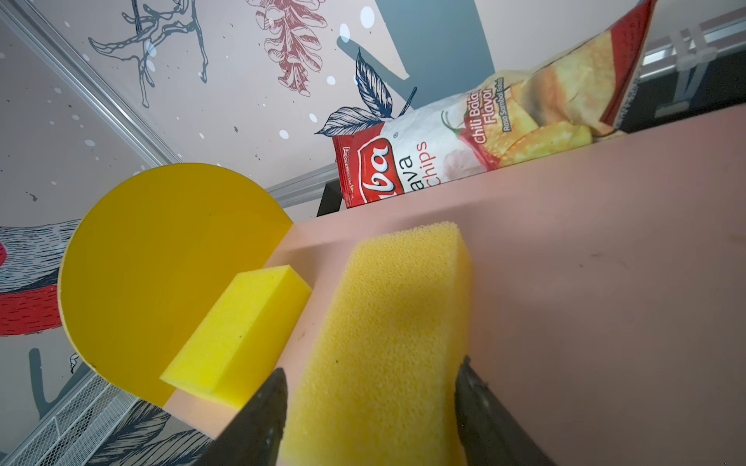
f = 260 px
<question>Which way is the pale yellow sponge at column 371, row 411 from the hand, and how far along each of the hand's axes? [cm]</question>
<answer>right by 0.1cm, down by 1.2cm, back by 0.4cm</answer>
